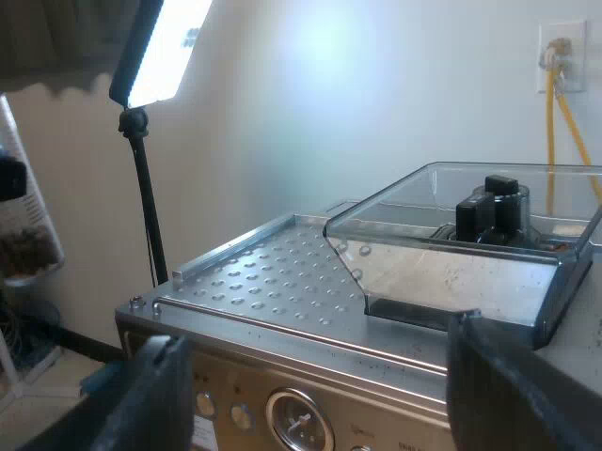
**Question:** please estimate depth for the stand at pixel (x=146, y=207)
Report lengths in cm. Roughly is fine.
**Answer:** 129 cm

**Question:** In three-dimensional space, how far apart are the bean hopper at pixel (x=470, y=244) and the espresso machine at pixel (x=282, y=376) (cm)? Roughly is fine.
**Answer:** 12 cm

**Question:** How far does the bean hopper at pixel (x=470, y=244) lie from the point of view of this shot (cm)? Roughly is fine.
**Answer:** 28 cm

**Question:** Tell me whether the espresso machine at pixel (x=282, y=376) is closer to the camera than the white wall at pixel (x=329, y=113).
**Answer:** Yes

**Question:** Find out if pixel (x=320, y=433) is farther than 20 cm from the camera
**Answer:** Yes

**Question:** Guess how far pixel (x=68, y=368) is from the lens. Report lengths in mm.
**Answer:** 2483 mm

